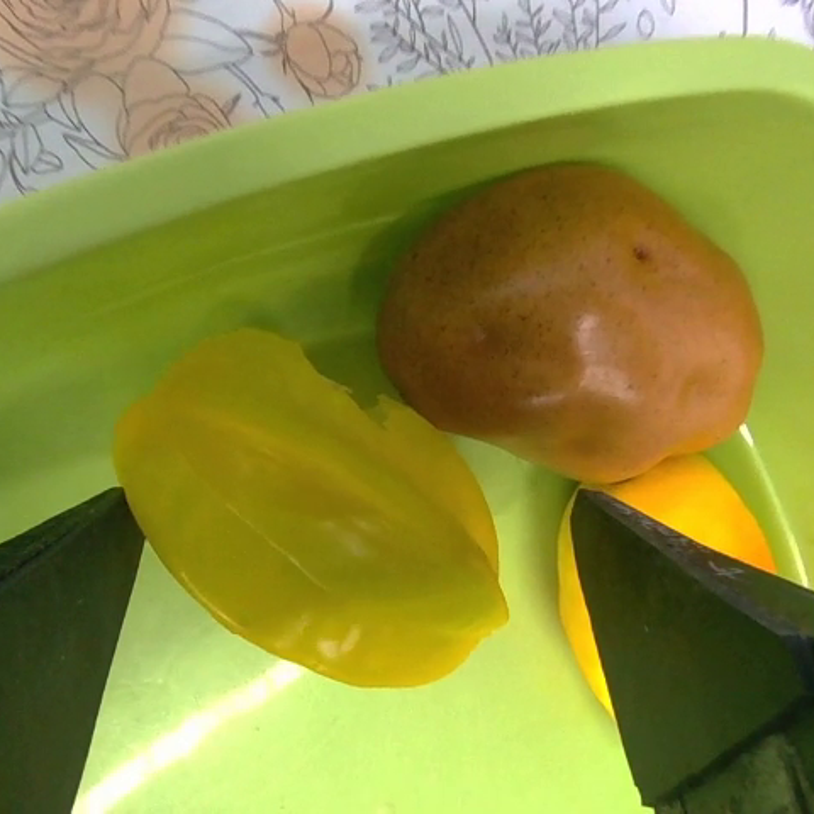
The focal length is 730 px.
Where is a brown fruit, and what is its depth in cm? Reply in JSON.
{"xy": [568, 323], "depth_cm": 14.1}
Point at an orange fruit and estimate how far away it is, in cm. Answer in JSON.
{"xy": [682, 492], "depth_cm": 18.0}
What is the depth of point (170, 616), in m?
0.177
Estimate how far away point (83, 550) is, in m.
0.119
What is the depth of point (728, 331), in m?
0.156
